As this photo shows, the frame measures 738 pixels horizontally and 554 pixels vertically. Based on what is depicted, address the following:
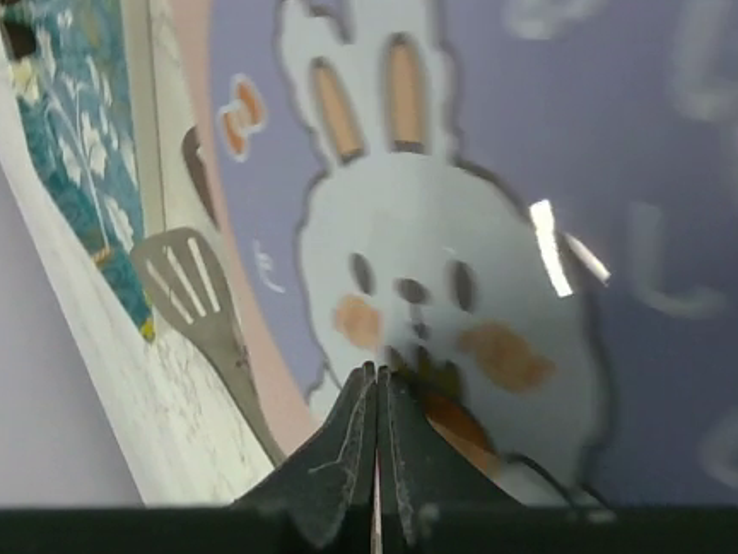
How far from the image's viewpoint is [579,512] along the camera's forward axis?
1.33 inches

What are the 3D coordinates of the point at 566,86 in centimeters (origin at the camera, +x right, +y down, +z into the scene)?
(2.6, -2.5, 8.8)

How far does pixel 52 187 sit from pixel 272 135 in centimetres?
52.8

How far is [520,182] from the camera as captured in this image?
3.96 inches

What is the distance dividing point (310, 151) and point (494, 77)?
0.188ft

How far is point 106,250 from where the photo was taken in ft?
1.81

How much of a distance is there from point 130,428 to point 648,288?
780mm

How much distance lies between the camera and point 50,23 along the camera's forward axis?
1.526 feet

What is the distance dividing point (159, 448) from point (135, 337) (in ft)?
0.50

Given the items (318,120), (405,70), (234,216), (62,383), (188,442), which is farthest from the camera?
(62,383)

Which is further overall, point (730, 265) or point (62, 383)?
point (62, 383)

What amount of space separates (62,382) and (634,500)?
0.96m

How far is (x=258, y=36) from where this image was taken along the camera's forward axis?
0.14m

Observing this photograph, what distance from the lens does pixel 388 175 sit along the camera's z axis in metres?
0.13

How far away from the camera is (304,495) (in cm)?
8.1

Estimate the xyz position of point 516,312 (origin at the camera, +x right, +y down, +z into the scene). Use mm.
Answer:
(25, 6, 111)

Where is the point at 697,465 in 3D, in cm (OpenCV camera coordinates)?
(4.6, 2.6, 9.1)

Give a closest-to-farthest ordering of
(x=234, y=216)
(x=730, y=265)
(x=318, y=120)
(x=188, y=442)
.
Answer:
(x=730, y=265) → (x=318, y=120) → (x=234, y=216) → (x=188, y=442)

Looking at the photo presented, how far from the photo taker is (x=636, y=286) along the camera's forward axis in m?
0.09

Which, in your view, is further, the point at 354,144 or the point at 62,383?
the point at 62,383

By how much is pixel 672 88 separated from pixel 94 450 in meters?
1.00

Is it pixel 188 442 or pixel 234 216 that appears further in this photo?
pixel 188 442

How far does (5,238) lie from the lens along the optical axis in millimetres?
930
